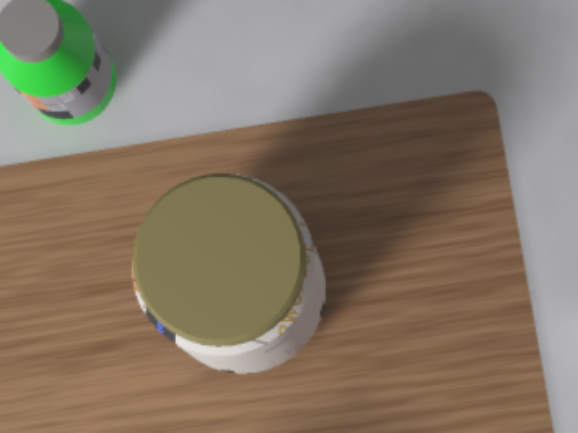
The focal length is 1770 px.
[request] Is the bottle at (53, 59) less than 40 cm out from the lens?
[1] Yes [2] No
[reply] [2] No
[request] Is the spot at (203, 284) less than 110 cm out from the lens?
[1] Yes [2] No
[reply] [1] Yes
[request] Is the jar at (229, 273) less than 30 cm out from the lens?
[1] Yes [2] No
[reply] [2] No
